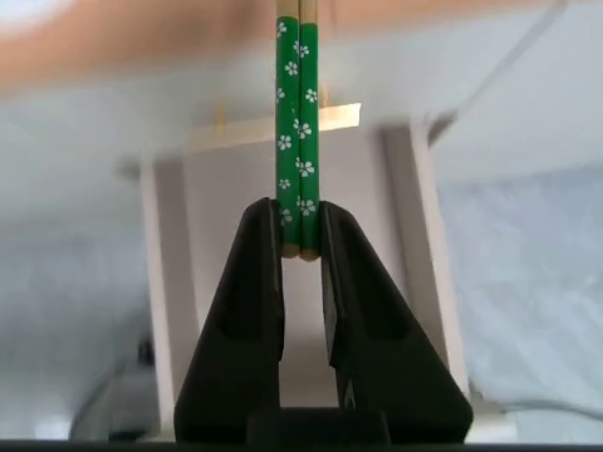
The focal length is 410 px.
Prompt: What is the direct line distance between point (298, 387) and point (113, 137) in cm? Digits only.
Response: 42.1

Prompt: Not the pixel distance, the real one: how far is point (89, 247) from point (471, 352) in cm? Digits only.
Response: 95.2

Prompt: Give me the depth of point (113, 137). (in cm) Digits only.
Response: 36.9

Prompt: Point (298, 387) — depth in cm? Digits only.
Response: 59.0

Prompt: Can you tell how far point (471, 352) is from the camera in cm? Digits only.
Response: 99.4

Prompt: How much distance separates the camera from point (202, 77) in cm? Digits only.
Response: 29.3

